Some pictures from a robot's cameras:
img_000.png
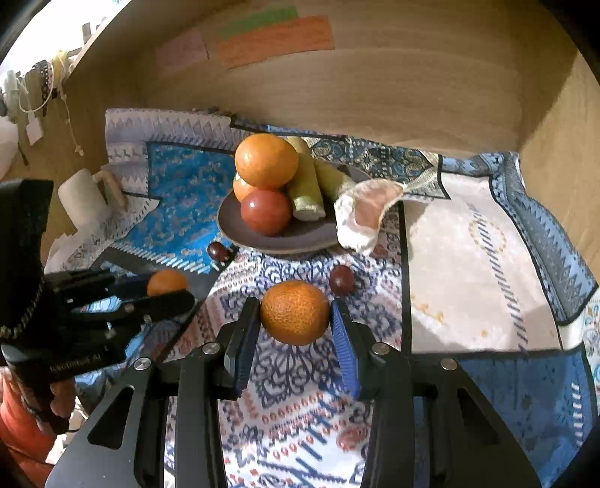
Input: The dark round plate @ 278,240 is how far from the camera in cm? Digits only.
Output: 23.1
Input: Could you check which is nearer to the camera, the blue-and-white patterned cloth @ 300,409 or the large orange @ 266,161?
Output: blue-and-white patterned cloth
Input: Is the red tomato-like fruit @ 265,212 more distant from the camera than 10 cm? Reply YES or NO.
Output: YES
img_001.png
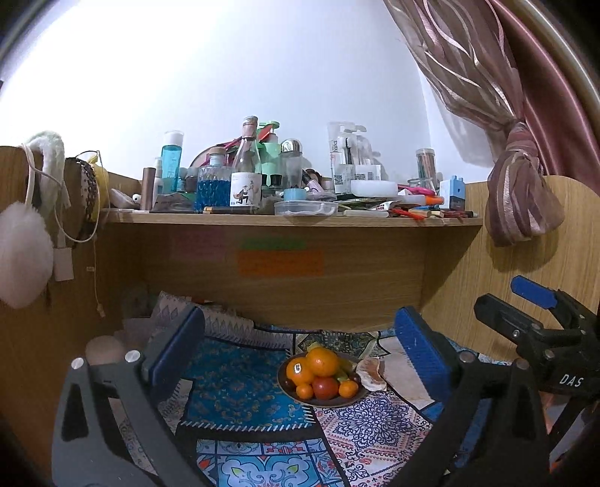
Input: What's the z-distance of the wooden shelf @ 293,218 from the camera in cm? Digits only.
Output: 32.6
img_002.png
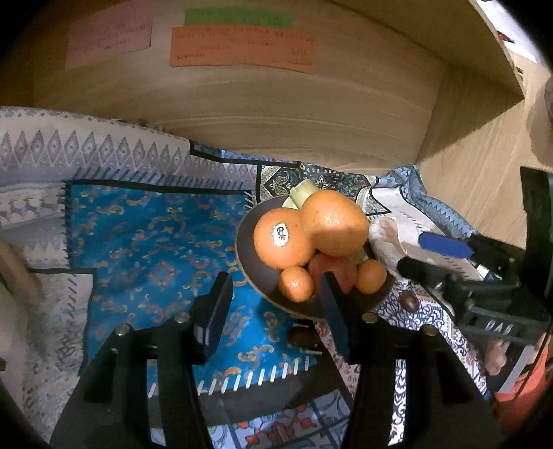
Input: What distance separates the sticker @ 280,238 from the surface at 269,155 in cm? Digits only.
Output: 18.6
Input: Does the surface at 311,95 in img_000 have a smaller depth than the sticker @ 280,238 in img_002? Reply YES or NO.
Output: NO
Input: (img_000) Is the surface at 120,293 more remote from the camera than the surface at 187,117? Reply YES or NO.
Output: NO
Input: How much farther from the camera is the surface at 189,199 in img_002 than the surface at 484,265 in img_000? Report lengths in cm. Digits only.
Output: 7.0
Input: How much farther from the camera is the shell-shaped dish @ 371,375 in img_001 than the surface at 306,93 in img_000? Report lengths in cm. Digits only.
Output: 6.1
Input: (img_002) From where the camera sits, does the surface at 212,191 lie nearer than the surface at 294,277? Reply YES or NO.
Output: NO
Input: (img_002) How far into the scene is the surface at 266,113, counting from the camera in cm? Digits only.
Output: 28.6
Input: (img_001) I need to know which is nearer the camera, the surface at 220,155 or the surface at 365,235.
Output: surface at 220,155
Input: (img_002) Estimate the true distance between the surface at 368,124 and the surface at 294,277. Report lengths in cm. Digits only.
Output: 31.9
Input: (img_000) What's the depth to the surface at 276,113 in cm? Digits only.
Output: 36.4
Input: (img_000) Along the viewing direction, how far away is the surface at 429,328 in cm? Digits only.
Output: 13.5
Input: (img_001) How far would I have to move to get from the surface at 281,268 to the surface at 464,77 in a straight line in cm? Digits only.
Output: 59.8
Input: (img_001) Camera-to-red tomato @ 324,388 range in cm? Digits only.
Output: 34.8
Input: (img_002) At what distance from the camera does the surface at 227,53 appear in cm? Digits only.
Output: 20.8
